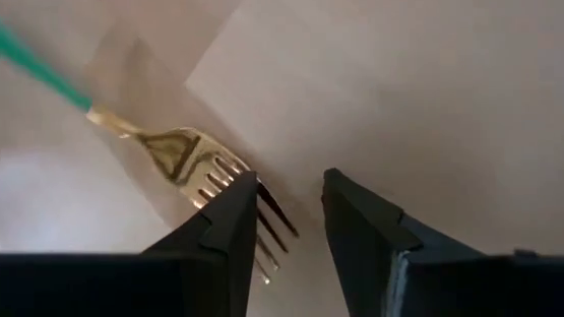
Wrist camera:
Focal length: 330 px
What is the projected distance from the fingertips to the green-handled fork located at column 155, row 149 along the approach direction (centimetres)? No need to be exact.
Around 3 centimetres forward.
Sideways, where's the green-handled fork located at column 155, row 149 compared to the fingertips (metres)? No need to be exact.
Just about 0.05 metres left.
